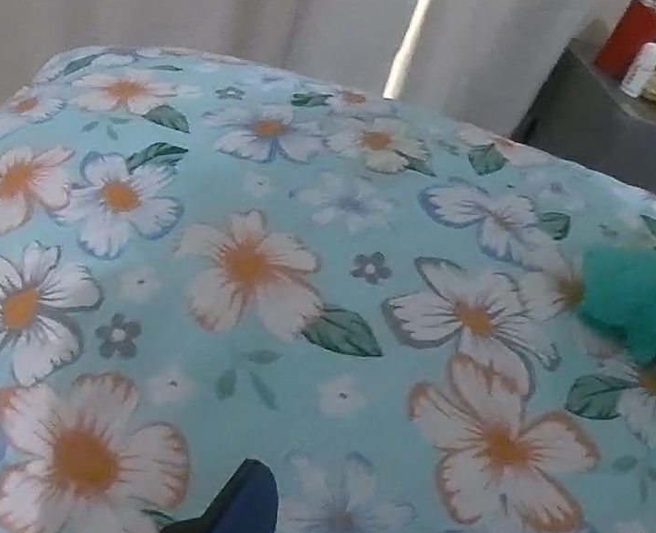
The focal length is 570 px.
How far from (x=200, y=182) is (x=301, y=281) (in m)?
0.08

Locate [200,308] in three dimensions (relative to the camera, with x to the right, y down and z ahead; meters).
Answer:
(-0.049, 0.015, 0.212)

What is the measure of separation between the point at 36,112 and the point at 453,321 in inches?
10.11

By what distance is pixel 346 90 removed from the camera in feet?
1.23

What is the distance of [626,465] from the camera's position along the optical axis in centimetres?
19.4

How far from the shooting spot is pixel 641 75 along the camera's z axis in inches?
32.81

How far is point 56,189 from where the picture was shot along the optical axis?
0.799ft

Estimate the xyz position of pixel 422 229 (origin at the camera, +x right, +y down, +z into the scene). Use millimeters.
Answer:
(46, -18, 276)

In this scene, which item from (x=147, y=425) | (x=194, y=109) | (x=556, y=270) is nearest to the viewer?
(x=147, y=425)

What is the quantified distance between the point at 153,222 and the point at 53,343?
7.4 centimetres

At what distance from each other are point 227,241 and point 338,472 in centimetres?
11.1

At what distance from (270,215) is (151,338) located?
0.09 meters

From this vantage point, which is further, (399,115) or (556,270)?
(399,115)

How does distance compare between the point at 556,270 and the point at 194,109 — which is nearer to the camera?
the point at 556,270

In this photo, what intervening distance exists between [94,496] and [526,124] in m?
1.09

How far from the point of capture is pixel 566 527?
0.559 feet

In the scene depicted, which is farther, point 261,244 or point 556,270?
point 556,270

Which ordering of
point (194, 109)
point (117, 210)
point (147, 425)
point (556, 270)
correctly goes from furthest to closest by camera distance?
point (194, 109), point (556, 270), point (117, 210), point (147, 425)

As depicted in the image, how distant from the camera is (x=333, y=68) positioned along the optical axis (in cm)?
97.0

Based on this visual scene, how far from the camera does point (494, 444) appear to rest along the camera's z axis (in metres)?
0.19

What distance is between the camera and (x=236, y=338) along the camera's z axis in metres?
0.20

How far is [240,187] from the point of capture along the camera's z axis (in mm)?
270

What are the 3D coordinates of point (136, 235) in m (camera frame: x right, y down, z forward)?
(-0.082, -0.014, 0.232)
